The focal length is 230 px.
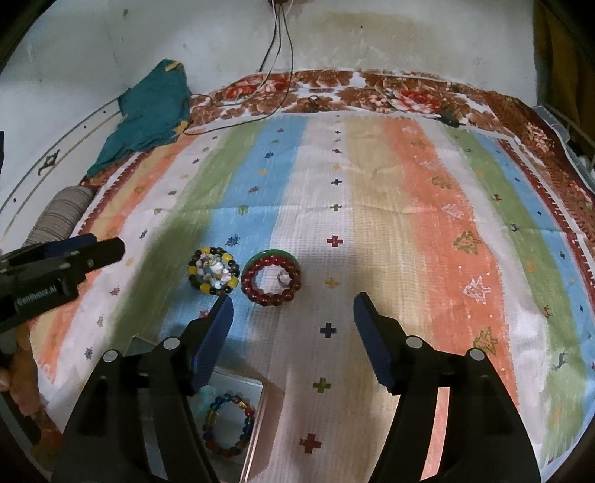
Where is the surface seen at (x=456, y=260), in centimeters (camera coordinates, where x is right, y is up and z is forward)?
(20.4, -2.2, 24.1)

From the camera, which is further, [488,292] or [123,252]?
[488,292]

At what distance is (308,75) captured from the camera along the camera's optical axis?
27.96 inches

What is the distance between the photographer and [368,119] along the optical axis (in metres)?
0.527

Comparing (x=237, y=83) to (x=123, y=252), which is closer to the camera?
(x=123, y=252)

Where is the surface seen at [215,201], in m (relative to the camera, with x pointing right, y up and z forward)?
(-0.143, 0.073, 0.378)

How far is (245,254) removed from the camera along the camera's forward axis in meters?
0.294

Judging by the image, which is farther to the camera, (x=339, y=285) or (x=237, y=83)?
(x=237, y=83)

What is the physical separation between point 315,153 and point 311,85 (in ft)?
1.605

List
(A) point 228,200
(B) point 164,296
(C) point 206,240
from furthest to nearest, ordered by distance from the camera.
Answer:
(A) point 228,200 > (C) point 206,240 > (B) point 164,296

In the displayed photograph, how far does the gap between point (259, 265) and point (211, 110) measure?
2.437 ft

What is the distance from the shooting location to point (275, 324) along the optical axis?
0.752ft

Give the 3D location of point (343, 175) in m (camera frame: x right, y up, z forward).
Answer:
(0.078, 0.114, 0.370)

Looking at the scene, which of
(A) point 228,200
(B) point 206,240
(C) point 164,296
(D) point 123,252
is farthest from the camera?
(A) point 228,200

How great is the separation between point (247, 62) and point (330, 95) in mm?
421

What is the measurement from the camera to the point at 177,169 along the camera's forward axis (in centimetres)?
48.2

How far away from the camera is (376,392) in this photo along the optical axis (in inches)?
6.54

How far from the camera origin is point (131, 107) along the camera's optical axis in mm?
731

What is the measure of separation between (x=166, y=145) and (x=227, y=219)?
19.87 inches

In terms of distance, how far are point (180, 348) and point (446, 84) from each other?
3.472 ft

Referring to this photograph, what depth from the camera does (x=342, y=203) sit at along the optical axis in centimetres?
32.2

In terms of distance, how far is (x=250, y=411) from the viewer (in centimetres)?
16.9

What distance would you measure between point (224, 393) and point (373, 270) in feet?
0.688
